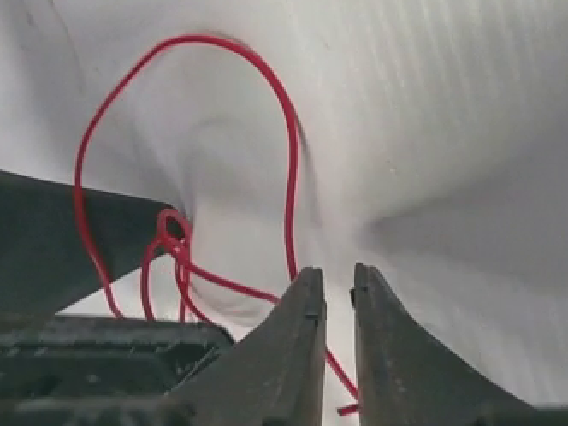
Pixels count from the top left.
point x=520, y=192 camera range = 12.9 cm.
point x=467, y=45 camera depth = 12.5 cm.
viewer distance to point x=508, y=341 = 14.4 cm.
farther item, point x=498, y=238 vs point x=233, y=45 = Point x=233, y=45.
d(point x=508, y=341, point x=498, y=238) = 2.5 cm.
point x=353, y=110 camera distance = 15.0 cm.
